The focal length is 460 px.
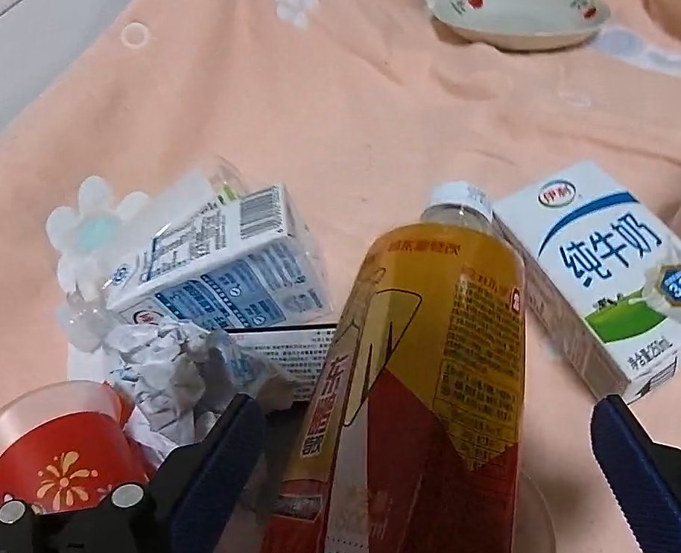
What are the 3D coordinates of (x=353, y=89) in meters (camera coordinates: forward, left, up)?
(0.359, -0.007, 0.154)

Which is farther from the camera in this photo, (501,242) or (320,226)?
(320,226)

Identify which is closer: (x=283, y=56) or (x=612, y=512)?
(x=612, y=512)

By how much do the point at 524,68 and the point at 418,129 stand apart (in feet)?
0.375

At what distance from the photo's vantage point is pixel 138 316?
0.223m

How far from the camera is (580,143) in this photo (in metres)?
0.262

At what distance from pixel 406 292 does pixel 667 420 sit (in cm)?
13.2

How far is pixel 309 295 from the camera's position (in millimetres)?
235

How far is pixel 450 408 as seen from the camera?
0.113m

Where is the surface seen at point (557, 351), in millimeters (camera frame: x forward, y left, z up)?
(192, -99, -35)

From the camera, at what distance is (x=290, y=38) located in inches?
13.80

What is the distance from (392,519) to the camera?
96mm

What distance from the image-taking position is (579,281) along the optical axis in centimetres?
16.4

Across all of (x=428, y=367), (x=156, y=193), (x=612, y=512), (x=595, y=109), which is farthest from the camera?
(x=156, y=193)

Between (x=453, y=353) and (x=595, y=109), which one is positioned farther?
(x=595, y=109)

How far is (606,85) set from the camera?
0.302 meters

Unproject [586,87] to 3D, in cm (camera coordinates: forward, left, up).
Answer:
(30.6, -19.0, 15.4)

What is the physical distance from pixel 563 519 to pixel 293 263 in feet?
0.537

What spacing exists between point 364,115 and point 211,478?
0.317m

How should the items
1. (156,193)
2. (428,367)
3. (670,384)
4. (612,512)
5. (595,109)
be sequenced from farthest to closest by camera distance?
(156,193)
(595,109)
(670,384)
(612,512)
(428,367)

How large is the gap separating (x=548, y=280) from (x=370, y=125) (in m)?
0.220

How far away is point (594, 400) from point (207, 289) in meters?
0.187

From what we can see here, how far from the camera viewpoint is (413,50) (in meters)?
0.364
